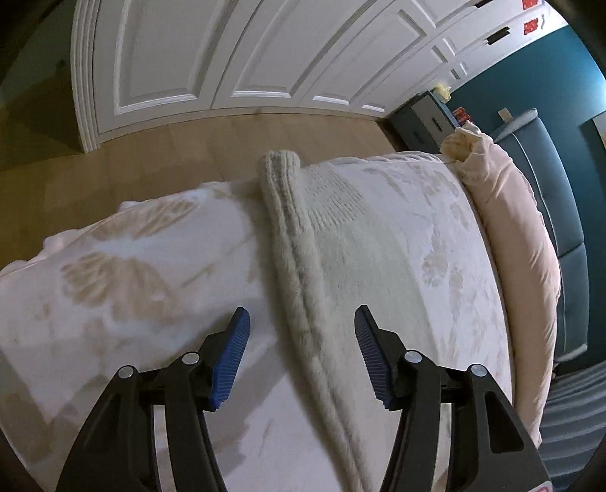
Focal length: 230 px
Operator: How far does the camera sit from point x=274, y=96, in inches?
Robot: 30.9
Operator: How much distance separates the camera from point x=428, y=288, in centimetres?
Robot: 23.5
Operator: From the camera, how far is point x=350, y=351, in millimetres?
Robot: 157
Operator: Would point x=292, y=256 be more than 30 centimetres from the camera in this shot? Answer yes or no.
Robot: no
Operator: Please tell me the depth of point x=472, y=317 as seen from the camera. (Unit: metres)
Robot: 0.302
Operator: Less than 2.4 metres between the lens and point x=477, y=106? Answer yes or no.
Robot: yes
